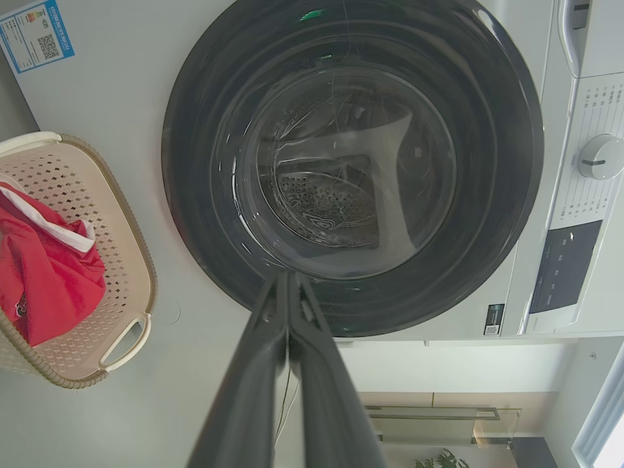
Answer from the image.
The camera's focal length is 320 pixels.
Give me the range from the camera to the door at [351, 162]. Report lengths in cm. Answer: About 46.9 centimeters.
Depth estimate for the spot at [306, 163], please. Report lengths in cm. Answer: 47.8 centimeters from the camera.
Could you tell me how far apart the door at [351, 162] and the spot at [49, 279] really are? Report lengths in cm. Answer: It's about 42.7 centimeters.
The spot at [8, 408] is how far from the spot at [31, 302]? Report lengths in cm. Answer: 21.1 centimeters or so.
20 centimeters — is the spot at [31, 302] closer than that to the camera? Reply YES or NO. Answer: NO
